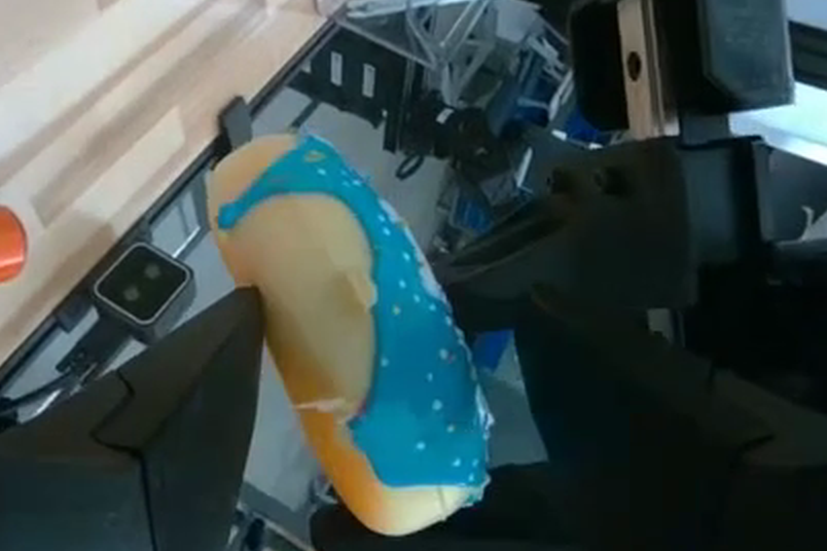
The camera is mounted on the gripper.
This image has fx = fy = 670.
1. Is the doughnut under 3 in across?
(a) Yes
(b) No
a
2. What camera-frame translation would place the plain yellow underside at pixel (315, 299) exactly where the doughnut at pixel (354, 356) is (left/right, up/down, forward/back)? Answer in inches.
right by 0.2 in, down by 0.3 in, back by 0.1 in
